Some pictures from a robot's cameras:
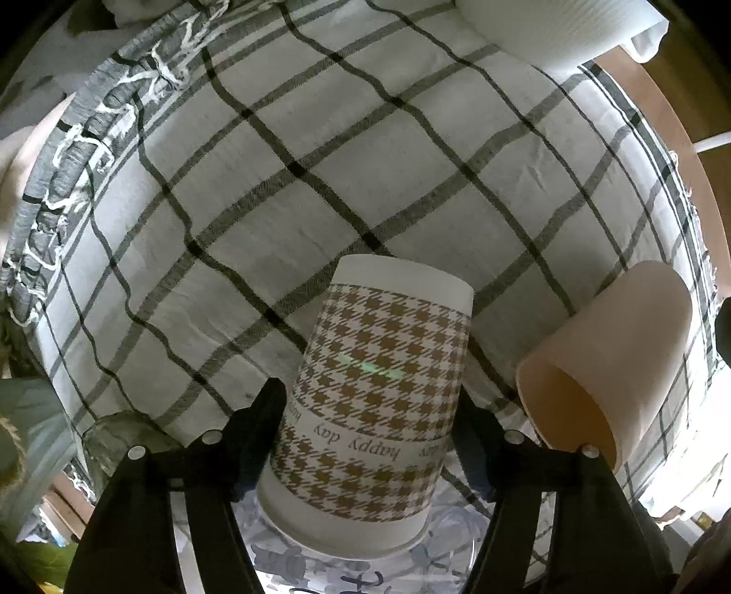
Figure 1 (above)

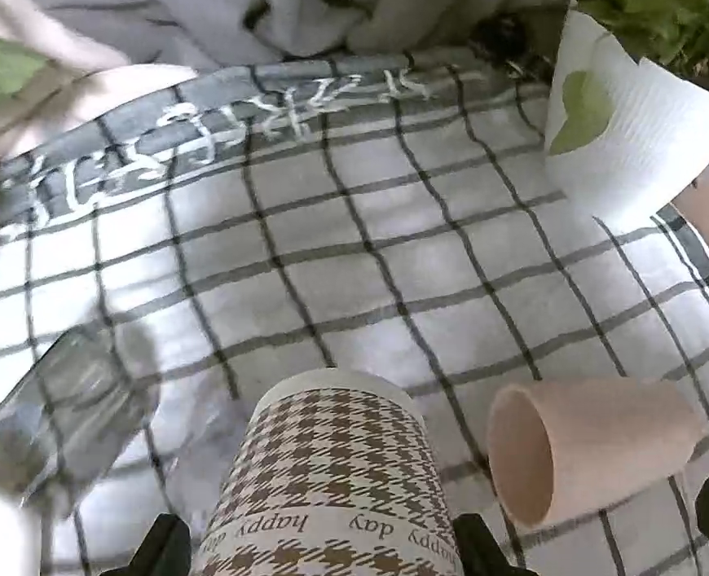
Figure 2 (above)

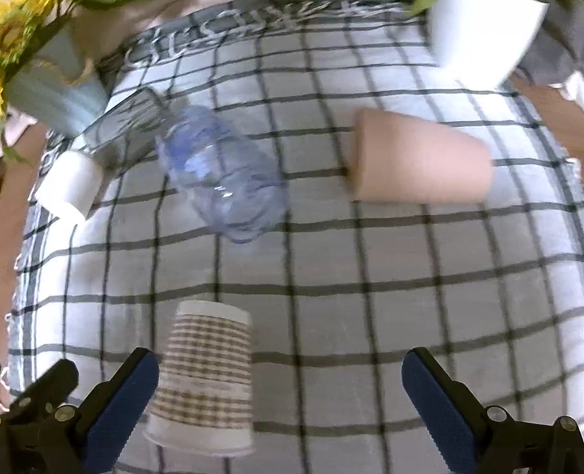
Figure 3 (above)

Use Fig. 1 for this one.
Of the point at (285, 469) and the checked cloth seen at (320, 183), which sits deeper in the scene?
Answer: The checked cloth seen at (320, 183)
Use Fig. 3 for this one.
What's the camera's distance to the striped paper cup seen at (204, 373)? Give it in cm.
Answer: Around 15.5 centimeters
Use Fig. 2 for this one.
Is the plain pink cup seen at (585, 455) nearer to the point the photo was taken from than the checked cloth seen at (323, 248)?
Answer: Yep
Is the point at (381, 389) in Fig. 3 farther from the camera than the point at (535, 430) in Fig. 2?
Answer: Nope
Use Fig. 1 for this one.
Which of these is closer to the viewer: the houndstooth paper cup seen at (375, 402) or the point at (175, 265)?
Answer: The houndstooth paper cup seen at (375, 402)
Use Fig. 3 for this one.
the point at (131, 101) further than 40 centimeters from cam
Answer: Nope
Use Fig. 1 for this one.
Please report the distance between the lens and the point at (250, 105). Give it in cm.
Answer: Around 11.8 centimeters
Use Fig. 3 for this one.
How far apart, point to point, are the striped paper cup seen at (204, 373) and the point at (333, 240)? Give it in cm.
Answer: Around 14.0 centimeters
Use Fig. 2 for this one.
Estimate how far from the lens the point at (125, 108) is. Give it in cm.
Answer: Around 35.4 centimeters
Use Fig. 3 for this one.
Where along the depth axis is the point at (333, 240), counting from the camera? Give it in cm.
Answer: Around 23.9 centimeters
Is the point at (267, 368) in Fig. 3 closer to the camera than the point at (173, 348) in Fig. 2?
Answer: Yep
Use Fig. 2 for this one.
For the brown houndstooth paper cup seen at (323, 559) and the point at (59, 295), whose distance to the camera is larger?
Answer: The point at (59, 295)
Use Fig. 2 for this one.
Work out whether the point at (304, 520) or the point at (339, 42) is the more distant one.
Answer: The point at (339, 42)
